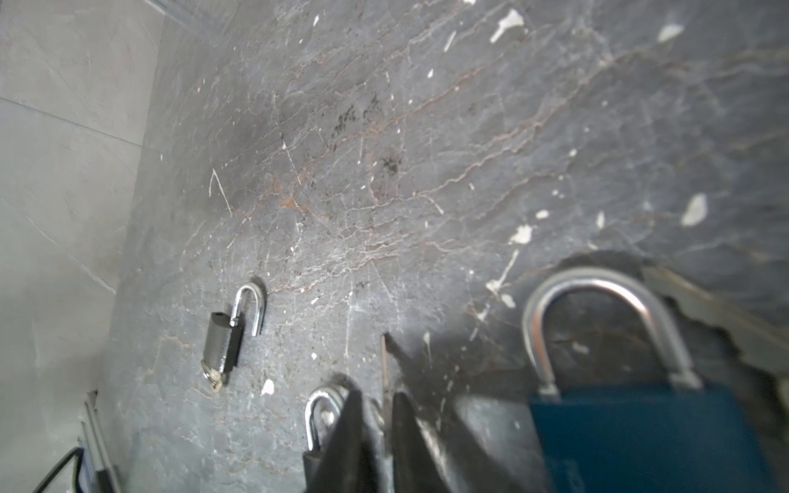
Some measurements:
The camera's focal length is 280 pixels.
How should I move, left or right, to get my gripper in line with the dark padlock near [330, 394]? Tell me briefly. Left, judging by the image.
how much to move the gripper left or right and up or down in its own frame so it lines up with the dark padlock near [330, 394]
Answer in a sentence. The gripper should go 0.021 meters left and 0.028 meters down.
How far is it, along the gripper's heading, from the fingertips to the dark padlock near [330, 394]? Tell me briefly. Around 0.025 meters to go.
